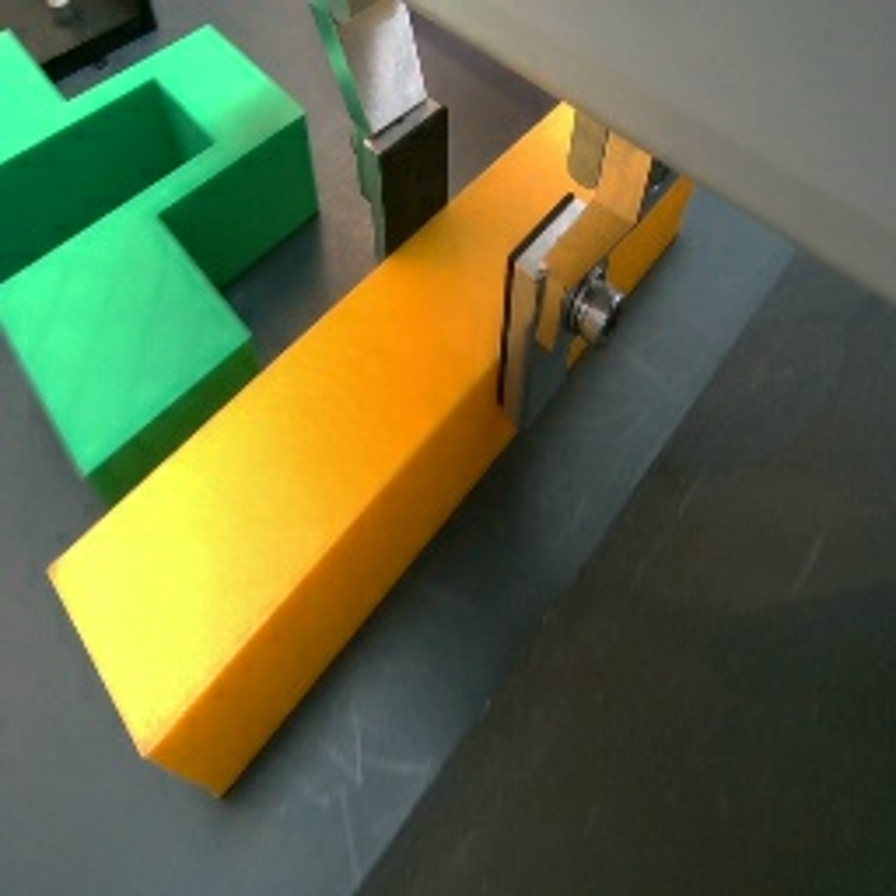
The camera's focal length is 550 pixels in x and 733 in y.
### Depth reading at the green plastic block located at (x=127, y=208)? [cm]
15.9 cm

